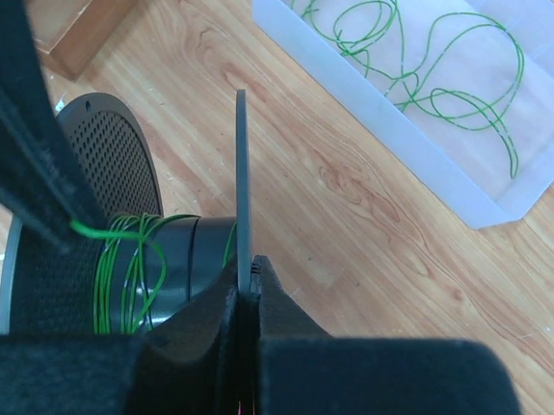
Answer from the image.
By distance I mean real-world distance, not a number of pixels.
Straight-line distance, the spot at pixel (87, 21) to the spot at pixel (359, 186)?
Around 27.0 cm.
The spot at pixel (144, 252) and the spot at pixel (321, 290): distance?
Around 20.5 cm.
Which one is less deep in the scene, the spot at pixel (144, 252) or the spot at pixel (87, 21)?
The spot at pixel (144, 252).
Depth reading at the spot at pixel (223, 14)?
Around 39.1 cm.
Taking the spot at pixel (132, 313) as the reference, how far behind it is the spot at pixel (359, 186) in depth?
Around 20.6 cm.
